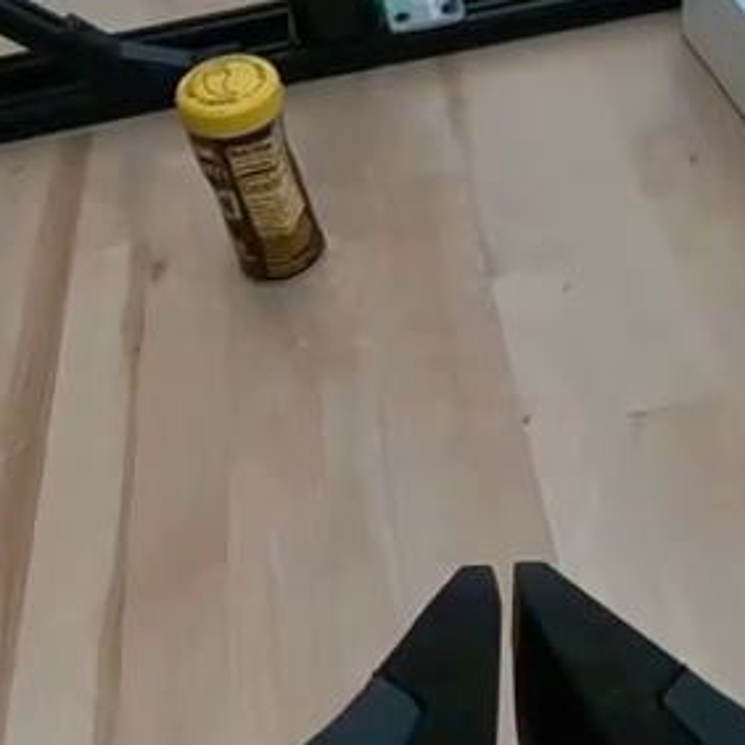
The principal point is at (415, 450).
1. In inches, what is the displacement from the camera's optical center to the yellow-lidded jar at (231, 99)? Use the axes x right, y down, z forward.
(-3.3, -6.3, 15.2)
